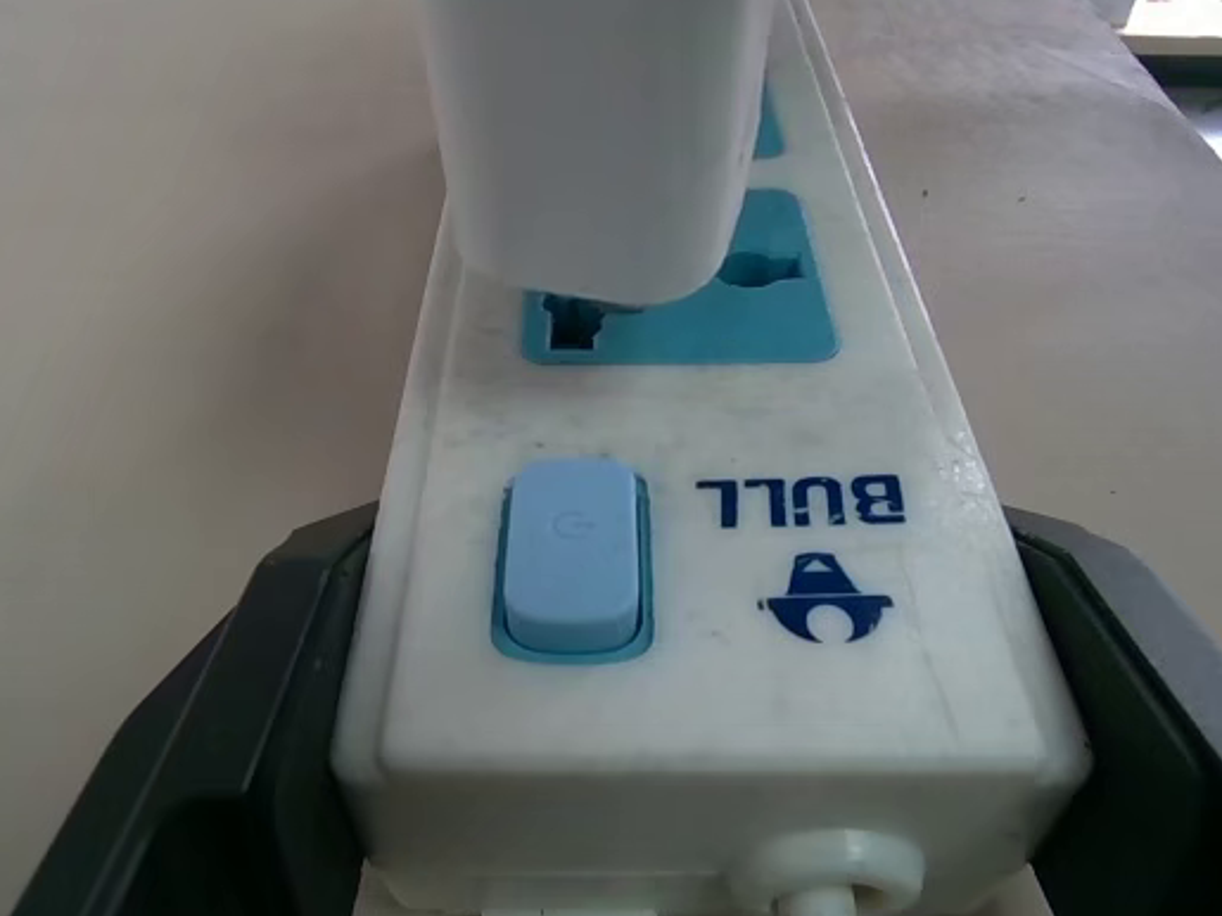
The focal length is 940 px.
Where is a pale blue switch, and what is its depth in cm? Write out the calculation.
Pixel: (570, 584)
Edge pixels: (504, 557), (641, 557)
Size in the image = 641 - 504 = 137 px
Physical size: about 1.2 cm
Distance from the camera = focal length * physical size / size in the image = 940 * 1.2 / 137 = 8.2 cm
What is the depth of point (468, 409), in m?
0.097
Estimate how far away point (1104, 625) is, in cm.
7.3
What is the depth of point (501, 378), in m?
0.100
